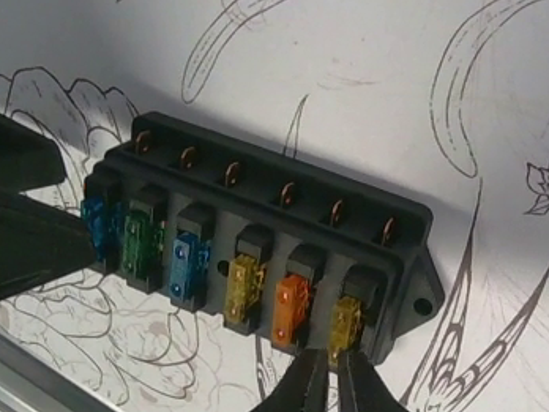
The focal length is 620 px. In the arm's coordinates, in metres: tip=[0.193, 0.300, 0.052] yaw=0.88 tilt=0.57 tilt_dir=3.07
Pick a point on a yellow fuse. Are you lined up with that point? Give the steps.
Yellow fuse: pixel (246, 272)
Going straight down, the gripper lands at: (335, 339)
Error right in the picture ≈ -0.023 m
Error up in the picture ≈ 0.016 m
Picture right, in the arm's axes = (cos(yaw), sin(yaw)) = (cos(0.88), sin(0.88)) = (0.637, 0.771)
Picture up, in the arm's axes = (-sin(yaw), cos(yaw)) = (-0.771, 0.637)
Move = error right × picture right + error up × picture up = -0.023 × (0.637, 0.771) + 0.016 × (-0.771, 0.637) = (-0.027, -0.008) m
New position = tip + move = (0.193, 0.300) + (-0.027, -0.008) = (0.166, 0.292) m
Distance to move = √((-0.027)² + (-0.008)²) = 0.028 m
Lined up (within 0.02 m)? 0.028 ≥ 0.02, so no
